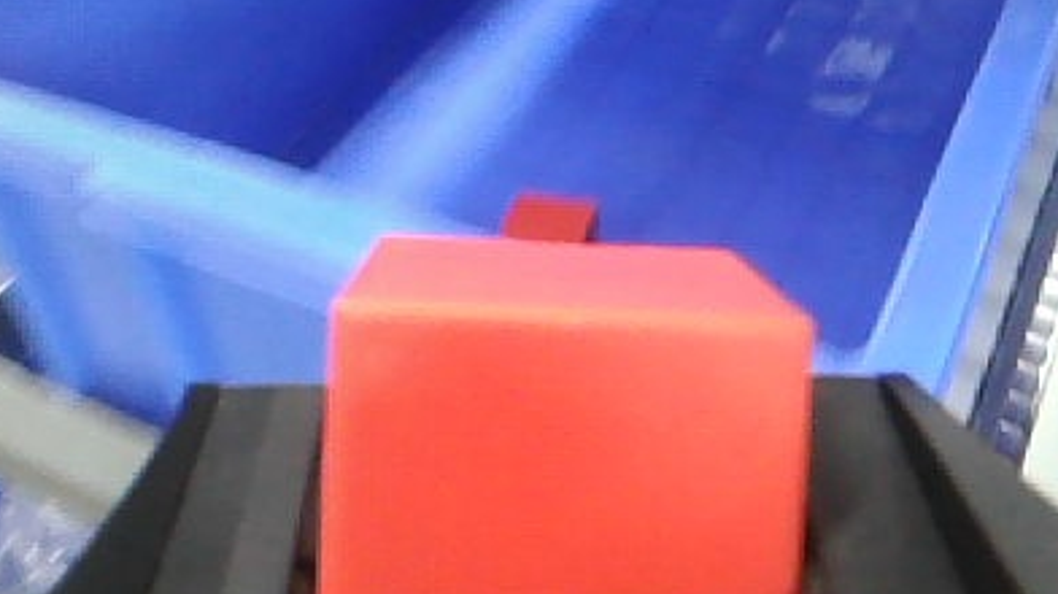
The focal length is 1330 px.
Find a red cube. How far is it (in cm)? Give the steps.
Pixel: (562, 476)
Opposite edges: (324, 502), (801, 524)
Apparent size = √((801 − 324)² + (524 − 502)²) = 478 px
Real size ≈ 3.4 cm
Distance from the camera = focal length × real size / apparent size = 1330 × 3.4 / 478 = 9.5 cm
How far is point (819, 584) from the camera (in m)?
0.092
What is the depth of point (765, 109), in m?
0.639
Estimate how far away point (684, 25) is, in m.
0.695
